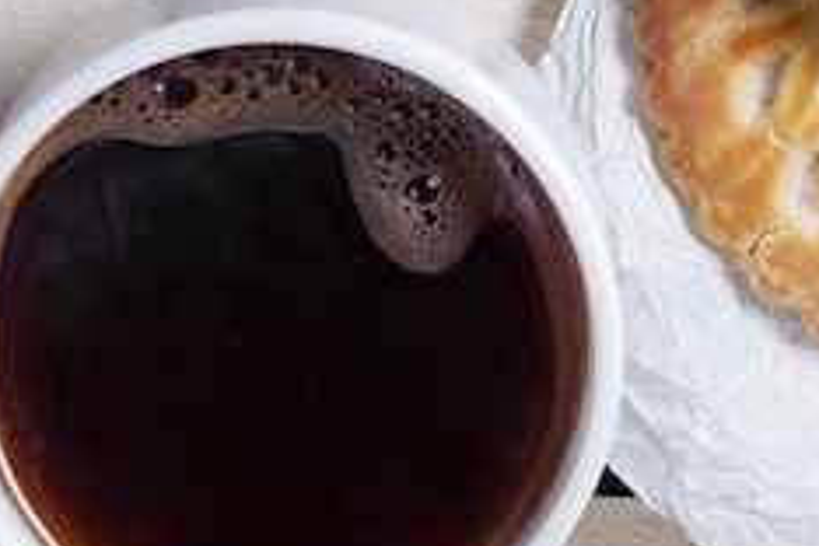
- I'm wondering how far the surface at column 673, row 418 is from the coffee foam at column 344, row 106. A rough figure will do. Tell me briefly.
- approx 3 in
- Tell me the distance from the viewpoint to the surface at column 635, row 5. A rough figure will do. Tell me briefly.
- Maybe 21 in.
- I want to know how far the black coffee at column 281, row 348 is from the surface at column 673, row 435. A rough figure will do. Tell me briefly.
- ~3 in
- What's the depth of the black coffee in this frame? A rough figure will do. Tell me briefly.
- Maybe 19 in.
- What's the spatial distance between the surface at column 498, row 348 and the surface at column 635, row 5? A rough figure will do. Tell me briefly.
- Somewhere around 3 in.
- If I'm looking through this camera, how far away is the coffee foam? A rough figure will do. Answer in a sentence.
- The camera is 19 in from the coffee foam.
- What is the distance between the camera and the surface at column 673, row 418? A rough figure will do. Tell me briefly.
- 21 in from the camera.
- How far does the camera sit from the surface at column 673, row 435? A rough figure will do. Tell me briefly.
- Roughly 21 in from the viewpoint.
